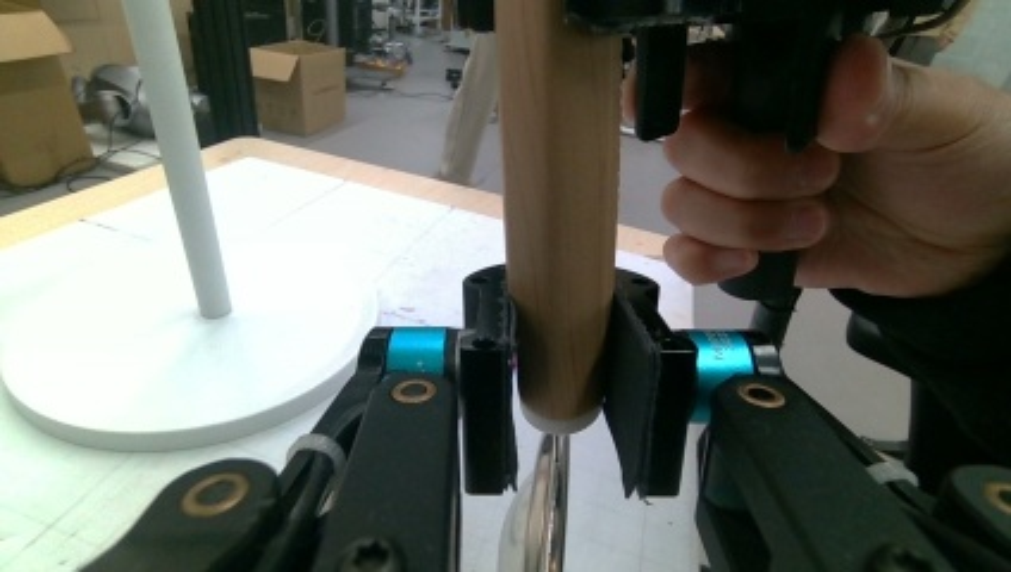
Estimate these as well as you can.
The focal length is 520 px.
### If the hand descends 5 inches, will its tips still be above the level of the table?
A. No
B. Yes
B.

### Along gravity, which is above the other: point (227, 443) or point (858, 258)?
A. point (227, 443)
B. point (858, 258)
B.

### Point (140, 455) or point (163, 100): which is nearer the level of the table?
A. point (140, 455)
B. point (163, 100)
A.

